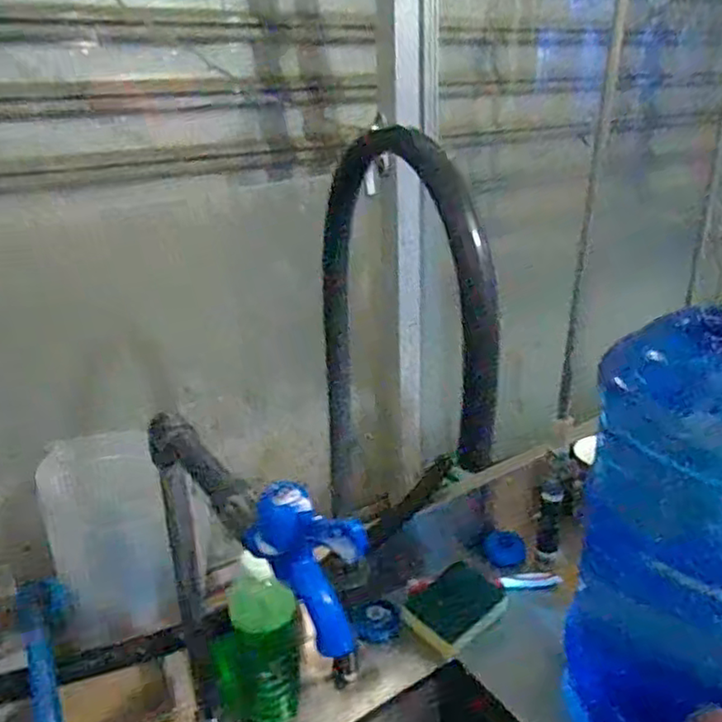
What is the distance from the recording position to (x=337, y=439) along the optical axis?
56.7 centimetres

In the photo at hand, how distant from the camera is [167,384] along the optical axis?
2.410 feet

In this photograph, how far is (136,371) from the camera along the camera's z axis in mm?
737

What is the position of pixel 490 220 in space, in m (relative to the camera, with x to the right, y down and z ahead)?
(0.228, -0.247, 1.155)

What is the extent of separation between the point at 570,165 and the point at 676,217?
0.270 m

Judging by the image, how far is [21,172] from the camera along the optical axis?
2.427ft

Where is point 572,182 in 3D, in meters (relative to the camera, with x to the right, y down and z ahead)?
(0.353, -0.296, 1.088)

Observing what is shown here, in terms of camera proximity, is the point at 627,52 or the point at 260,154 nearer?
the point at 260,154

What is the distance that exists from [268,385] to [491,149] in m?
0.588

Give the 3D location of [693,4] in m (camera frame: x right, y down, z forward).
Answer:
(0.532, -0.570, 1.046)

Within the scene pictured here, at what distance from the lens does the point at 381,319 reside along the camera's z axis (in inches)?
32.03

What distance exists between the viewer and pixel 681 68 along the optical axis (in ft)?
3.629

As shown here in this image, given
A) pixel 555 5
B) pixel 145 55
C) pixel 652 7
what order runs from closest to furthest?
pixel 145 55
pixel 555 5
pixel 652 7

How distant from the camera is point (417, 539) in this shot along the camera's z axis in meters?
0.788

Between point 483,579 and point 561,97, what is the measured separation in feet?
2.430

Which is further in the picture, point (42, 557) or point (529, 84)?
point (529, 84)

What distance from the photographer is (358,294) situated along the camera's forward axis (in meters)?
0.804

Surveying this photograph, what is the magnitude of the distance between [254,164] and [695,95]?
778mm

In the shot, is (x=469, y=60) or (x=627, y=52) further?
(x=627, y=52)

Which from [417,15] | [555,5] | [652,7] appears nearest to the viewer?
[417,15]

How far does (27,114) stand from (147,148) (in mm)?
134

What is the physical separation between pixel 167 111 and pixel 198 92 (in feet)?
0.150

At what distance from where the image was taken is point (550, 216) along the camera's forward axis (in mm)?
1133
